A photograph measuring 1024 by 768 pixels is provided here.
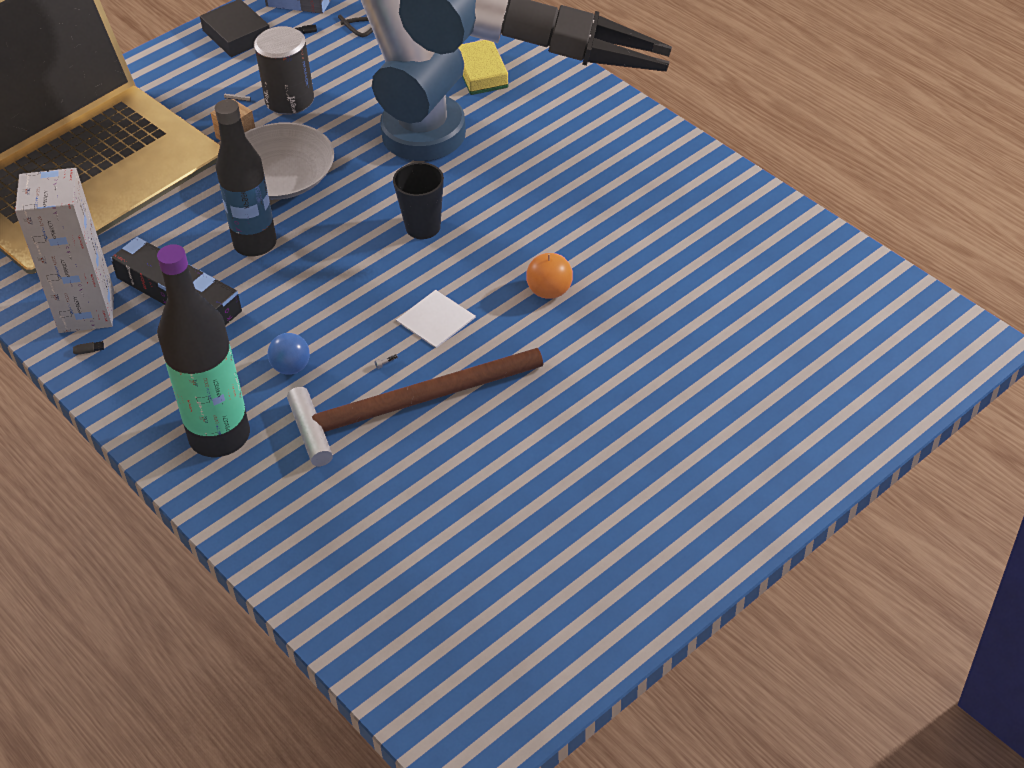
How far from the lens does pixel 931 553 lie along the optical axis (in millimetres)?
2604

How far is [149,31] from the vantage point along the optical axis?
3.663 metres

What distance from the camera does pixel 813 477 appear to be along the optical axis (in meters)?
1.837

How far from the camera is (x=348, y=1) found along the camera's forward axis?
2.512 m

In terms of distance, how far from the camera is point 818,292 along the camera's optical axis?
204.0cm

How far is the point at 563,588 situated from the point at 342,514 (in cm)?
27.8

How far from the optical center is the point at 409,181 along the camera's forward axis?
83.37 inches

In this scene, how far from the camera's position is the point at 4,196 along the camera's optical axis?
220.0 centimetres

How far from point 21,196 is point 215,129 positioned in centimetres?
44.1

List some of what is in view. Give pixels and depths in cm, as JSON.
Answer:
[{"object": "box", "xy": [65, 249], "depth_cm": 193.1}, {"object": "ball", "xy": [288, 353], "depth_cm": 193.5}]

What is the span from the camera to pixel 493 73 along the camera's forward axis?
232.7cm

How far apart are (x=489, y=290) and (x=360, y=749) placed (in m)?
0.787

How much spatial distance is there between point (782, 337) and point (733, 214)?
237 millimetres

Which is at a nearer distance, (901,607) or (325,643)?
(325,643)

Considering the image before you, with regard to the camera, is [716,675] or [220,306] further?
[716,675]

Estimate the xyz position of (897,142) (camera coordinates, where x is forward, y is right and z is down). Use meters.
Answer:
(3.309, 0.816, -0.511)

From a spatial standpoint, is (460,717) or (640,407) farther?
(640,407)

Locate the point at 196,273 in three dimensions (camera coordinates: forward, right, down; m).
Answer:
(2.045, -0.413, -0.145)
